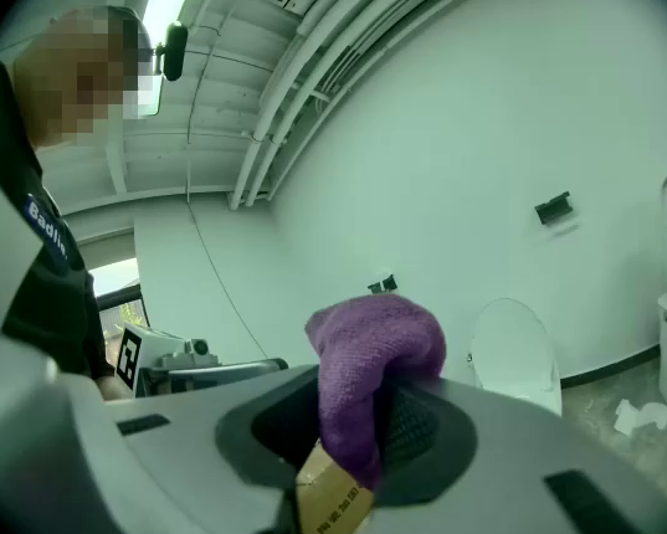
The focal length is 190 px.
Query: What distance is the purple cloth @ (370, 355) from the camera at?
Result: Maybe 0.07 m.
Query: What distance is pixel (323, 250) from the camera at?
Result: Maybe 1.75 m.
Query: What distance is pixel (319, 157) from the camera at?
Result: Maybe 1.56 m.
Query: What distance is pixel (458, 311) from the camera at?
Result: Maybe 0.99 m.
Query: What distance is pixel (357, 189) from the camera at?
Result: Maybe 1.36 m.
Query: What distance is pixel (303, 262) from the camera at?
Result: Maybe 2.02 m.
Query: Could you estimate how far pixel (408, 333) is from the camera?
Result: 0.08 m or so.
